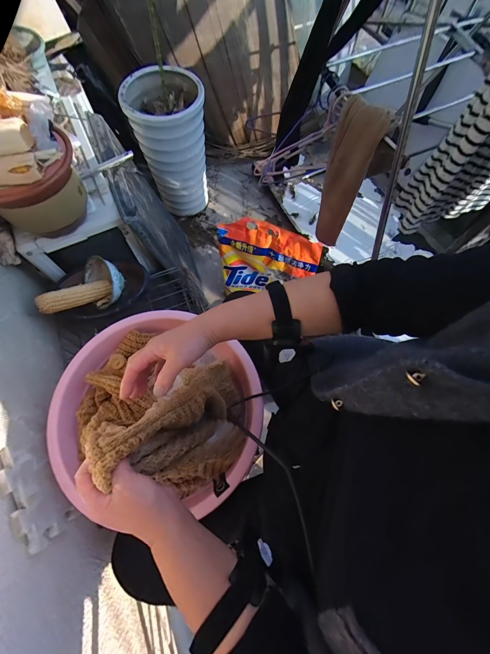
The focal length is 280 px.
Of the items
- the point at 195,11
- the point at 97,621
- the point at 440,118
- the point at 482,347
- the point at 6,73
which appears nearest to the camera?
the point at 482,347

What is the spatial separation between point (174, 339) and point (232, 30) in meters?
1.301

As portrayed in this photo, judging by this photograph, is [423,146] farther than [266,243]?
Yes

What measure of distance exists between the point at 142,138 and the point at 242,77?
1.763 feet

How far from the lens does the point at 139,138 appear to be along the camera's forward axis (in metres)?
1.009

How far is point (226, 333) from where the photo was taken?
0.373 meters

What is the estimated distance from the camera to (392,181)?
0.697 m

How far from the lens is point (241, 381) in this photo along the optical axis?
1.761 feet

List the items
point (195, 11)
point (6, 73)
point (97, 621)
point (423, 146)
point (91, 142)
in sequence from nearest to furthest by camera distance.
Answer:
point (97, 621)
point (6, 73)
point (91, 142)
point (195, 11)
point (423, 146)

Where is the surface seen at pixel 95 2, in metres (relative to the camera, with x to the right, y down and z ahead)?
(-0.512, -1.109, 0.971)

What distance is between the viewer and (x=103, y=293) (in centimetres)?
67.2

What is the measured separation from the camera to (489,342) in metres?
0.183

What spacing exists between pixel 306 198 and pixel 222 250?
610mm

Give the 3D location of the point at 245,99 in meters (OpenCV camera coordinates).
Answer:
(0.001, -0.989, 1.233)

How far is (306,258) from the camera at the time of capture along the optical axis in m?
0.830

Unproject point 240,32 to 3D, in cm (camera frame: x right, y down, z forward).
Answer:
(-1.8, -110.2, 106.4)

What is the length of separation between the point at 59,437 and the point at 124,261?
1.342 ft

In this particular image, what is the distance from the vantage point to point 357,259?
120.2 cm

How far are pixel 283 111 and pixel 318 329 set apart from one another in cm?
80.3

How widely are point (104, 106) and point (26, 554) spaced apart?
1.545 metres

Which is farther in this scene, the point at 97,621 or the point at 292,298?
the point at 97,621

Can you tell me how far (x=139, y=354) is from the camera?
1.216ft

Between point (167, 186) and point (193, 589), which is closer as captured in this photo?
point (193, 589)
